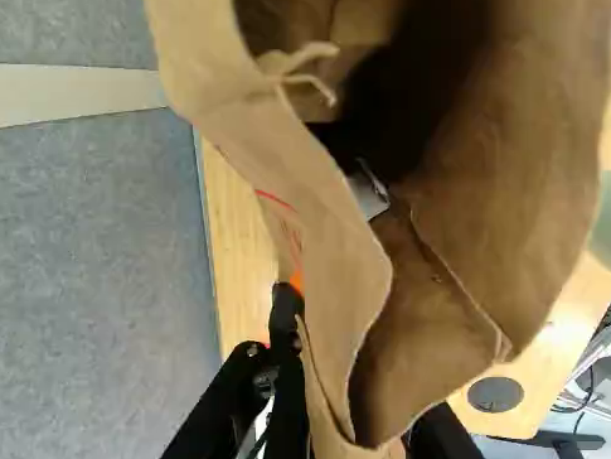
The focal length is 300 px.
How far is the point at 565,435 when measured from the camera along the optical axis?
1.541 m

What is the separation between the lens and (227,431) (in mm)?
104

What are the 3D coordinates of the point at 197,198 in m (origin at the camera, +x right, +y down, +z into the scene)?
(-0.172, -0.050, 0.484)

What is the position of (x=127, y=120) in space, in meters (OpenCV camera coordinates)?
(-0.191, -0.118, 0.329)

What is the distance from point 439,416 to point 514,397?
22.90 inches

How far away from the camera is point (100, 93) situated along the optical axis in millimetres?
289

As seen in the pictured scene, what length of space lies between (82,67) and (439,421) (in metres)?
0.359

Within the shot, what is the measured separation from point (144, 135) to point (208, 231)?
0.201 m

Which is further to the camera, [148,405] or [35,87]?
[148,405]

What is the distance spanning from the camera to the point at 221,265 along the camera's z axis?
502 millimetres

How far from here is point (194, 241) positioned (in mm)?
493

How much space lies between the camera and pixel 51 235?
0.261m

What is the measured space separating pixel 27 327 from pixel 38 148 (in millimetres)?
143

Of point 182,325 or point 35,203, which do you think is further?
point 182,325

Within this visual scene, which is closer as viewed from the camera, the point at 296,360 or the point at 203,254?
the point at 296,360

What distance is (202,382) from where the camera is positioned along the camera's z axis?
58.0cm

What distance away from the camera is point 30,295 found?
0.250 metres

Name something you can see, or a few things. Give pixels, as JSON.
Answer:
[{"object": "bag", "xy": [297, 192]}]
